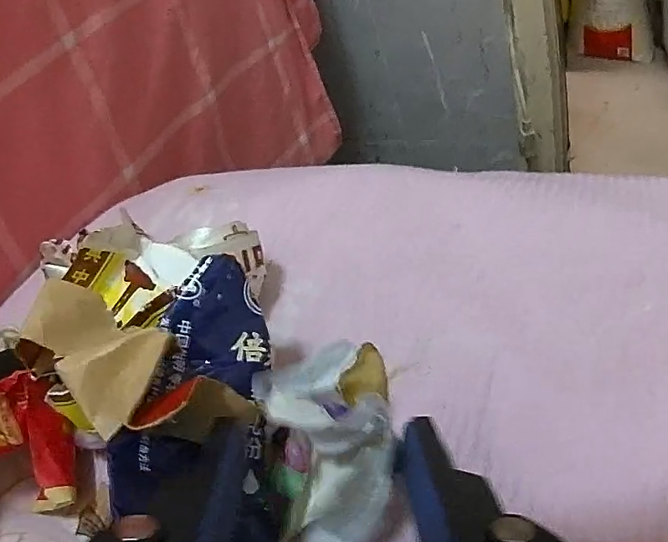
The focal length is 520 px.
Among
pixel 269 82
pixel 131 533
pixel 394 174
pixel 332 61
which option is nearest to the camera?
pixel 131 533

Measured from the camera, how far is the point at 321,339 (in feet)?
0.555

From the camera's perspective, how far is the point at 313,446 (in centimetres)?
11.7

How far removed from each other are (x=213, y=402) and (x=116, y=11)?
30.8cm

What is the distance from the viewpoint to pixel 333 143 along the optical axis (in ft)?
1.888

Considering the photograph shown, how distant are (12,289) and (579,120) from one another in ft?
3.831

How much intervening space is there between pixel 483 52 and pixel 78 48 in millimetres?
446

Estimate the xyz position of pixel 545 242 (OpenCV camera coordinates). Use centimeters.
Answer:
(7.4, -1.0, 16.9)

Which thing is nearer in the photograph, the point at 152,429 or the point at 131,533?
the point at 131,533

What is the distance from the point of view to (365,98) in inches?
25.70

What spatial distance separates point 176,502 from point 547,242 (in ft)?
0.471

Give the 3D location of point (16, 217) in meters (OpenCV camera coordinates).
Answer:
(-0.194, -0.035, 0.271)

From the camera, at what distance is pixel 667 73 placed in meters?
1.109

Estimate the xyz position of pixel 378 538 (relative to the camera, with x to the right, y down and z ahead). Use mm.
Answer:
(11, 65, 113)

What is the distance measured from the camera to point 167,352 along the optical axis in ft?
0.397

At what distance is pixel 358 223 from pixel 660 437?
5.44 inches

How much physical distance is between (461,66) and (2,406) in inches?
23.02

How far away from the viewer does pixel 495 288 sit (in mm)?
161

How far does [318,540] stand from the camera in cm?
11.2

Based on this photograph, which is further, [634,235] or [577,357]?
[634,235]

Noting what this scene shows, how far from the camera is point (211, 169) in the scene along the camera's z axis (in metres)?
0.423

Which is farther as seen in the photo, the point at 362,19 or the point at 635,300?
the point at 362,19

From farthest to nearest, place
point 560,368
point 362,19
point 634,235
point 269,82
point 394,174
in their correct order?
1. point 362,19
2. point 269,82
3. point 394,174
4. point 634,235
5. point 560,368
